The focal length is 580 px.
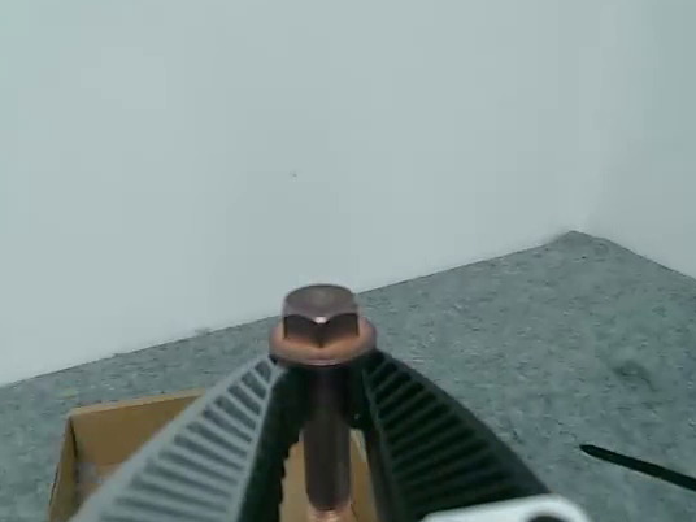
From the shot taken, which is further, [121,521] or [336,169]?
[336,169]

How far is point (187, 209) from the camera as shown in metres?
0.478

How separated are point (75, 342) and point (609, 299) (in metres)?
0.493

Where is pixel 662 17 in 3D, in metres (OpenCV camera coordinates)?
(0.333, -0.258, 0.612)

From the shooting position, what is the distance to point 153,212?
0.465 meters

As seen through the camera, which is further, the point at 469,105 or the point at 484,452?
the point at 469,105

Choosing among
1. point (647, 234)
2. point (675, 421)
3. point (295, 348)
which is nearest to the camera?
point (295, 348)

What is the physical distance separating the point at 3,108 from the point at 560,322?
475 mm

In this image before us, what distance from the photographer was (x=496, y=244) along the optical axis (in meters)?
0.684

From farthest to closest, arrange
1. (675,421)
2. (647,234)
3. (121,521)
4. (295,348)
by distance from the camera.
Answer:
(647,234) → (675,421) → (295,348) → (121,521)

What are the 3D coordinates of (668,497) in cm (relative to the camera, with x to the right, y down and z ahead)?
(20.3, 15.0, 36.7)

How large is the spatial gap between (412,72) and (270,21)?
0.141 m

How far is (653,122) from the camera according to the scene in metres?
0.651

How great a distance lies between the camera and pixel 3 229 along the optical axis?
1.372ft

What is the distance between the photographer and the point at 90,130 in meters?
0.416

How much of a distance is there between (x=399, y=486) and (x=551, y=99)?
0.613 m

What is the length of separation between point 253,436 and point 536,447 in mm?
355

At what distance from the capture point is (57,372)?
18.04 inches

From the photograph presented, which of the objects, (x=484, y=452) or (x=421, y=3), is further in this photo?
(x=421, y=3)

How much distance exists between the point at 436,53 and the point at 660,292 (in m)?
0.335

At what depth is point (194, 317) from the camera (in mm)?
523

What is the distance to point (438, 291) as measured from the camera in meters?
0.587

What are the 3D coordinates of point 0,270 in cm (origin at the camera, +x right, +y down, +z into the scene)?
(-24.7, 0.7, 42.9)
